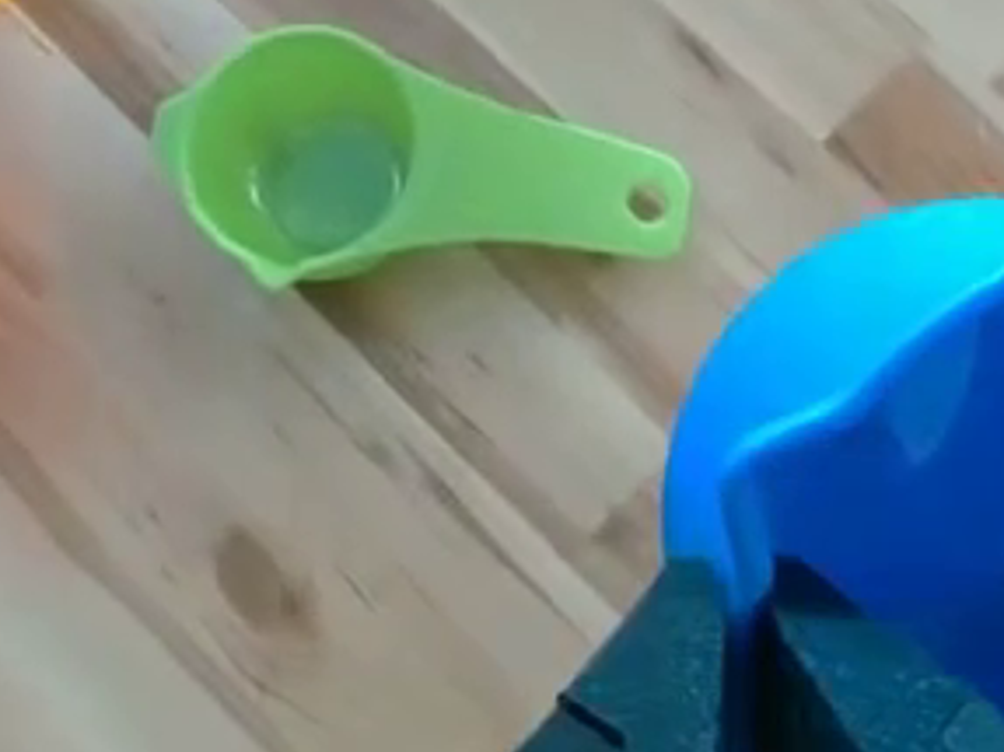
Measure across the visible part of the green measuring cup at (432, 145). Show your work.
Real size ≈ 11.3 cm
Endpoints: (167, 168), (596, 132)
Size in pixels = √((596 - 167)² + (168 - 132)²) = 431 px
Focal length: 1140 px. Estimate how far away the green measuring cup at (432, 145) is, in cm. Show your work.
Distance = focal length · real size / size in pixels = 1140 · 11.3 / 431 = 29.9 cm
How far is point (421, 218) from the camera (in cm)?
29.1
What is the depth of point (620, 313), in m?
0.32
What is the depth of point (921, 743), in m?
0.07
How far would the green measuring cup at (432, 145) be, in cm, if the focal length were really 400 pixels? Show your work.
Distance = focal length · real size / size in pixels = 400 · 11.3 / 431 = 10.5 cm
